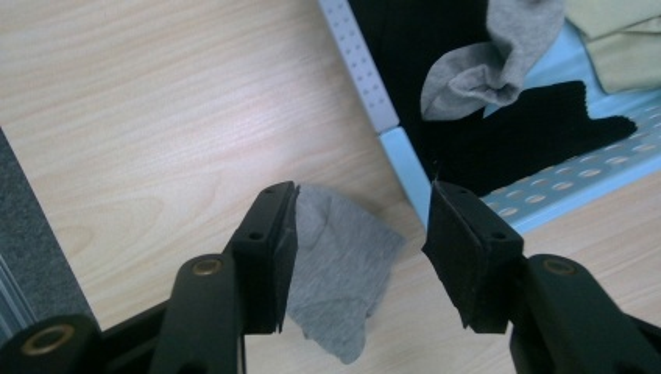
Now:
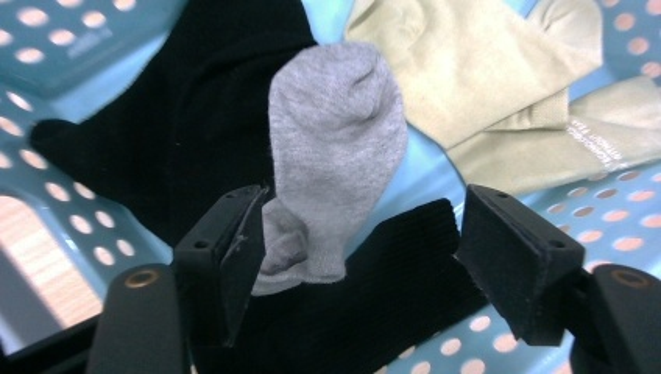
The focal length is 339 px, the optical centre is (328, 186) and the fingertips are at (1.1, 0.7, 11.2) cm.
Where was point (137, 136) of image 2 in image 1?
out of view
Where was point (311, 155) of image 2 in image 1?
[511, 4]
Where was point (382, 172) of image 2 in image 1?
[545, 39]
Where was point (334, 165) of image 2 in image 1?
[522, 18]
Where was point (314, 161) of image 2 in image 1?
[511, 9]
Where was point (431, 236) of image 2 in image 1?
[564, 105]
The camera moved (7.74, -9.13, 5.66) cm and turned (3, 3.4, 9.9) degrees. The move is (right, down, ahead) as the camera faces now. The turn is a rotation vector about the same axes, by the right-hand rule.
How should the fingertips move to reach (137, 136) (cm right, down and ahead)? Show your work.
Match in image 1: out of view, so can't triangulate
Estimated depth ≈ 14.1 cm
Right of the camera = (x − centre x) × depth ÷ focal length = (137 − 328) × 14.1 ÷ 339 = -7.9 cm
Down from the camera = (y − centre y) × depth ÷ focal length = (136 − 186) × 14.1 ÷ 339 = -2.1 cm
Offset = (right, down, depth) − fingertips = (-7.9, -2.1, 14.1) − (1.1, 0.7, 11.2) = (-9.0, -2.8, 2.9) cm
Would the fingertips close on that exact spot? no
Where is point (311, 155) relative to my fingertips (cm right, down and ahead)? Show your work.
Match in image 1: (511, 4)
Lens distortion: small
Corrected for the turn = (511, 4) rotated by (-3, -3.4, -9.9) degrees = (451, 5)
Parallax in y = 5 − 155 = -150 px
Pixels from centre = 5 − 186 = -181 px
Depth = (focal length × move down − pixels from centre × move ahead) ÷ parallax = (339 × (-9.13) − (-181) × 5.66) ÷ (-150) = (-3095.07 − (-1024.46)) ÷ (-150) = -2070.61 ÷ (-150) = 13.8 cm
Right of the camera = (x − centre x) × depth ÷ focal length = (311 − 328) × 13.8 ÷ 339 = -0.7 cm
Down from the camera = (y − centre y) × depth ÷ focal length = (155 − 186) × 13.8 ÷ 339 = -1.3 cm
Offset = (right, down, depth) − fingertips = (-0.7, -1.3, 13.8) − (1.1, 0.7, 11.2) = (-1.8, -2.0, 2.6) cm
Would the fingertips close on that exact spot? no
